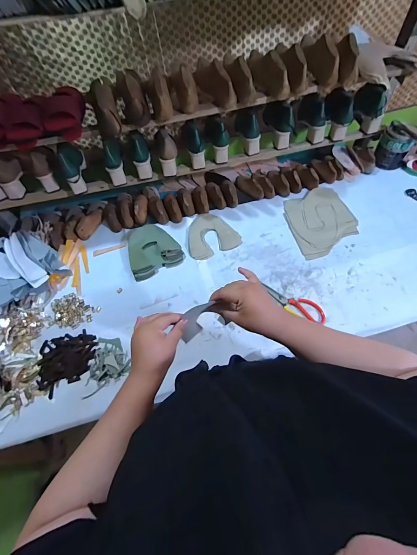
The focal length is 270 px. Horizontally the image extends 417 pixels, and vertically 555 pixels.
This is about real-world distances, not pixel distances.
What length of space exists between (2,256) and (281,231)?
873 millimetres

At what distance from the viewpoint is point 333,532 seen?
0.180 m

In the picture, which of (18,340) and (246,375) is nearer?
(246,375)

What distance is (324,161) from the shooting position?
103.0 centimetres

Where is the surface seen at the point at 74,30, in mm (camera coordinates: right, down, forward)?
(-424, -782, 860)

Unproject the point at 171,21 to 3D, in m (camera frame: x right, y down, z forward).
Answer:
(-0.122, -0.831, 0.883)

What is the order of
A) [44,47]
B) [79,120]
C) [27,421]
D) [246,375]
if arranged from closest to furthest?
[246,375] → [27,421] → [79,120] → [44,47]

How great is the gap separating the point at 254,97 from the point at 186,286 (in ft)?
1.926

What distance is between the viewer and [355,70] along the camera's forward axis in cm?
77.3

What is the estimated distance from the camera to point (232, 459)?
0.245 m

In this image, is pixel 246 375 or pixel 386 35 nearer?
pixel 246 375

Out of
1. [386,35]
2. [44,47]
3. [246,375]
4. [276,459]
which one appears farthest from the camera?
[386,35]

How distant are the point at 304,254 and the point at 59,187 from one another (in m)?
0.858

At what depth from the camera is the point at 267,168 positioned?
4.341 ft

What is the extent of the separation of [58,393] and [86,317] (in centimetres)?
21.3

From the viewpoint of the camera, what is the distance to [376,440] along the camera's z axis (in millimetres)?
211

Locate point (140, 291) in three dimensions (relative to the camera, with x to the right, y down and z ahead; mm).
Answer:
(-212, 44, 850)

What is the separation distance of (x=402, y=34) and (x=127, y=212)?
3.410ft

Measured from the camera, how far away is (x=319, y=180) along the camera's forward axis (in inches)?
38.74

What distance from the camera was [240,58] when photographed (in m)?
0.770

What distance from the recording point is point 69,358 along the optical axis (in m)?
0.730

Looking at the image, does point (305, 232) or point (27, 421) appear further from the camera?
point (305, 232)

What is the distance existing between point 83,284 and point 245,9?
1051 millimetres
